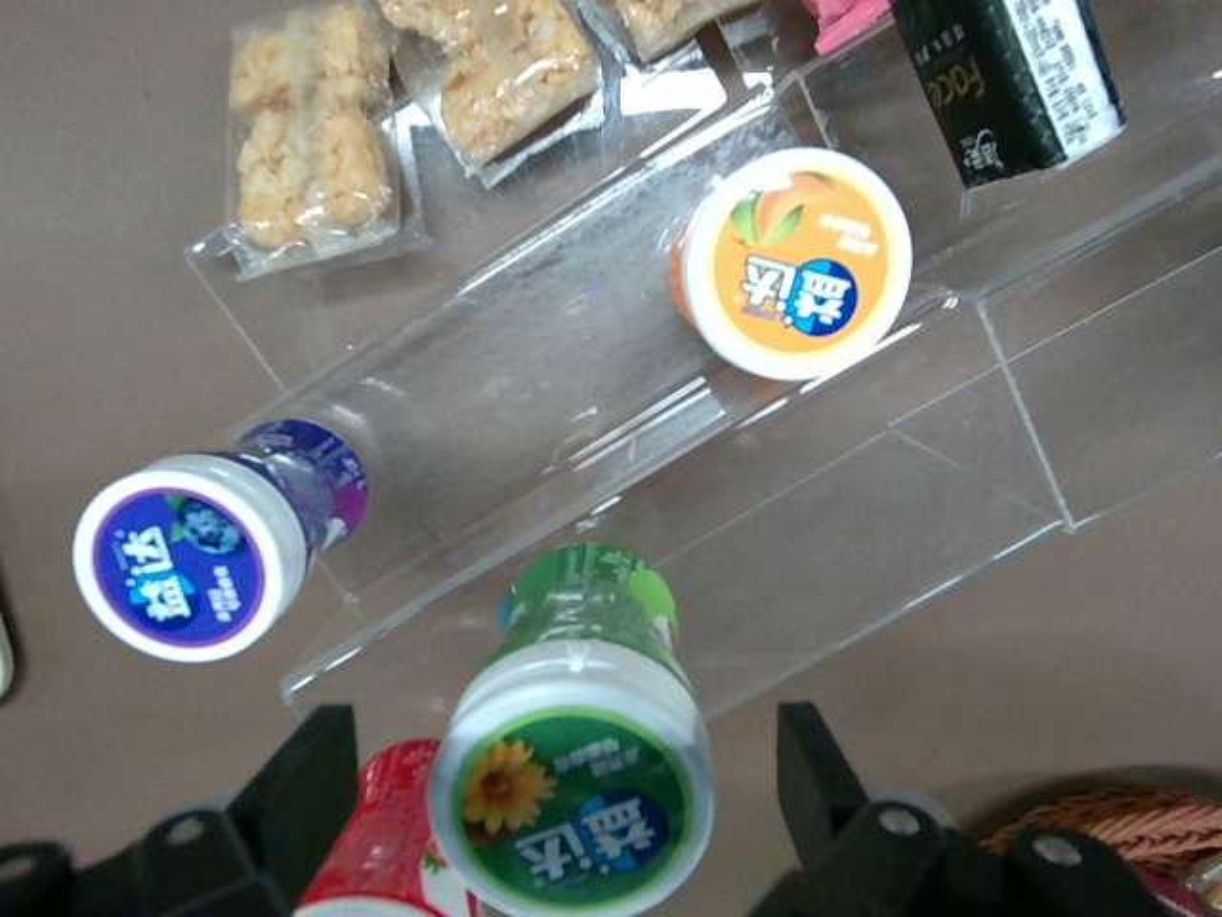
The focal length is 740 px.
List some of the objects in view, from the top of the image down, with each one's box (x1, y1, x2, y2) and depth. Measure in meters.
1. clear acrylic display stand: [189, 0, 1222, 749], 0.349 m
2. black packet: [892, 0, 1125, 187], 0.195 m
3. brown wicker basket: [983, 787, 1222, 881], 0.340 m

